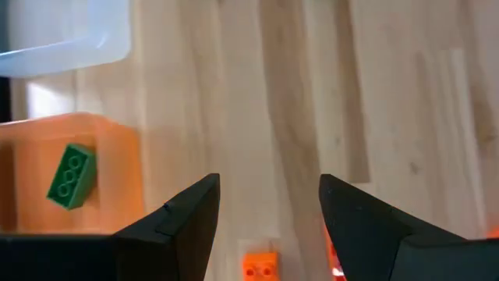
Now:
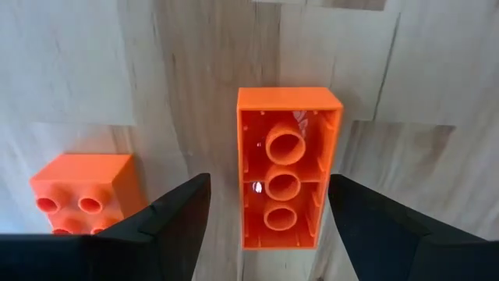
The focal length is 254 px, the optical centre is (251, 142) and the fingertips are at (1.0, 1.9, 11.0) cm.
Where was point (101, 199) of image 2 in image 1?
[270, 269]
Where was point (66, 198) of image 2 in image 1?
[255, 269]
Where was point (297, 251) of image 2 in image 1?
out of view
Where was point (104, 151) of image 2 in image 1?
[263, 252]
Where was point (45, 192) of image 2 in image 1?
[248, 267]
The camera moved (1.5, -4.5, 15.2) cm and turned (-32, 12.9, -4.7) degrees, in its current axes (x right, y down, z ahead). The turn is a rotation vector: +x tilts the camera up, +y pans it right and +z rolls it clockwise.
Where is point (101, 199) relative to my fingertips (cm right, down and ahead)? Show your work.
Same point in image 1: (270, 269)
Lens distortion: small
With the camera's turn undone = (270, 269) rotated by (32, -12.9, 4.7) degrees = (208, 117)
Parallax in x = 208 - 101 = 107 px
Pixels from centre = 208 - 251 = -43 px
Depth = (focal length × move right - pixels from centre × move ahead) / parallax = (254 × 1.5 - (-43) × 15.2) / 107 = (381 - (-653.6)) / 107 = 1034.6 / 107 = 9.7 cm
Right of the camera = (x - centre x) × depth / focal length = (101 - 251) × 9.7 / 254 = -5.7 cm
Down from the camera = (y - centre y) × depth / focal length = (199 - 142) × 9.7 / 254 = 2.2 cm
Offset = (right, down, depth) - fingertips = (-5.7, 2.2, 9.7) - (1.0, 1.9, 11.0) = (-6.7, 0.3, -1.3) cm
Between the fingers? no
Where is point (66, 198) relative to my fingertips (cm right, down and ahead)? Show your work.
Same point in image 1: (255, 269)
Lens distortion: small
With the camera's turn undone = (255, 269) rotated by (32, -12.9, 4.7) degrees = (194, 116)
Parallax in x = 194 - 66 = 128 px
Pixels from centre = 194 - 251 = -57 px
Depth = (focal length × move right - pixels from centre × move ahead) / parallax = (254 × 1.5 - (-57) × 15.2) / 128 = (381 - (-866.4)) / 128 = 1247.4 / 128 = 9.7 cm
Right of the camera = (x - centre x) × depth / focal length = (66 - 251) × 9.7 / 254 = -7.1 cm
Down from the camera = (y - centre y) × depth / focal length = (198 - 142) × 9.7 / 254 = 2.1 cm
Offset = (right, down, depth) - fingertips = (-7.1, 2.1, 9.7) - (1.0, 1.9, 11.0) = (-8.1, 0.2, -1.3) cm
Between the fingers? no
